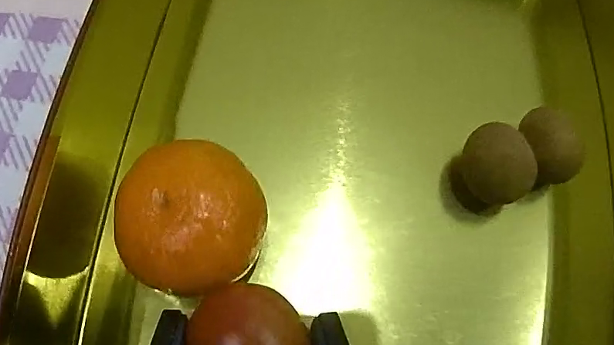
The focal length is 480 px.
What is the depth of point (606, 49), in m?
0.145
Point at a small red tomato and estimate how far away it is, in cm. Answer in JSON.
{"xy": [246, 339], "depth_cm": 10.4}
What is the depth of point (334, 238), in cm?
14.2
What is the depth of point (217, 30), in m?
0.166
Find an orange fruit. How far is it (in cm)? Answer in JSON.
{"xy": [191, 207], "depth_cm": 11.1}
